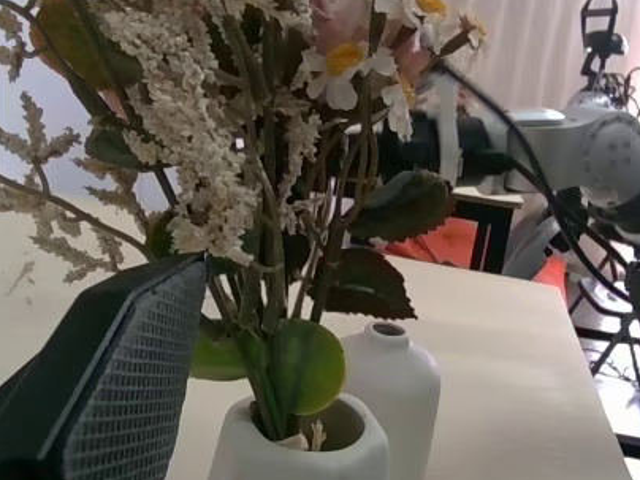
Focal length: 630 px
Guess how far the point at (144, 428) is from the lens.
Approx. 7.7 cm.
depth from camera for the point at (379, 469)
Approx. 17.1 cm.
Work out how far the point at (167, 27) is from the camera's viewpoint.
Approx. 12.1 cm.
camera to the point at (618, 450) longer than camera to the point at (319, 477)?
Yes.
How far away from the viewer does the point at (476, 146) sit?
Approx. 38.1 cm.
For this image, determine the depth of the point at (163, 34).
Approx. 11.8 cm.
